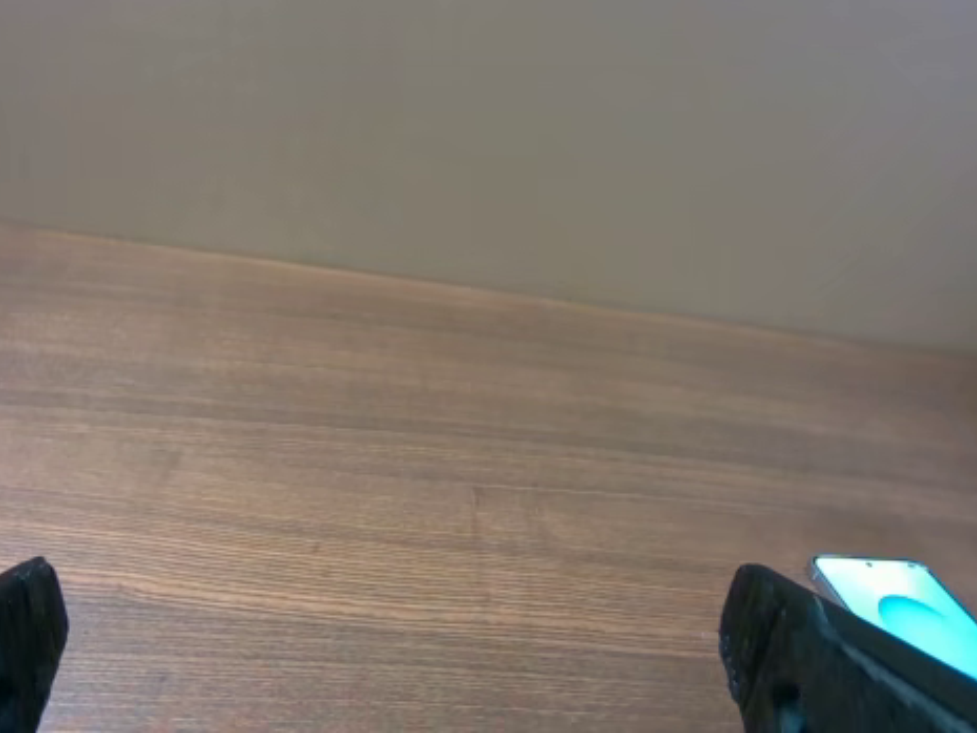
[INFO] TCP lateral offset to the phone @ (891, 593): 10.0 inches to the right
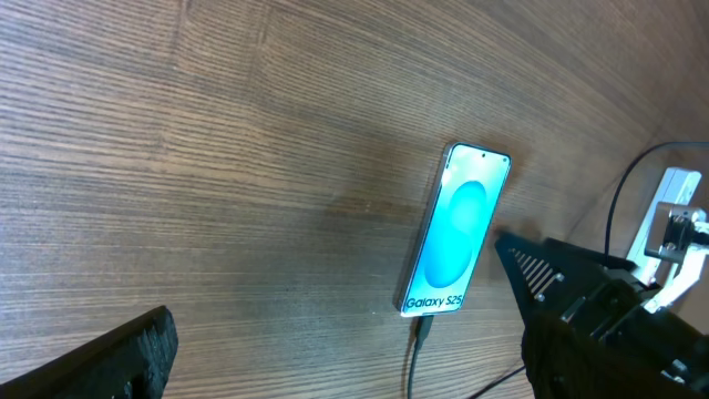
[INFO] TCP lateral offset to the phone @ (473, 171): 3.6 inches to the right
